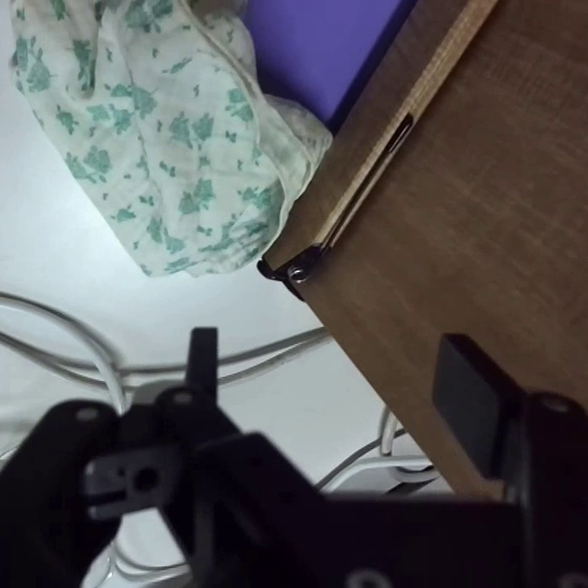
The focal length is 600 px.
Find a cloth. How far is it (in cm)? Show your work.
Pixel: (162, 130)
Opposite edges: (70, 171), (254, 50)
Size in pixels = √((254 - 70)² + (171 - 50)²) = 220 px
Actual size ≈ 11.7 cm
Depth = focal length · actual size / size in pixels = 600 · 11.7 / 220 = 31.9 cm
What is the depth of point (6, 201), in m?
0.361
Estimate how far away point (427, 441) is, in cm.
29.5
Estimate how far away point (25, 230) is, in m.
0.374
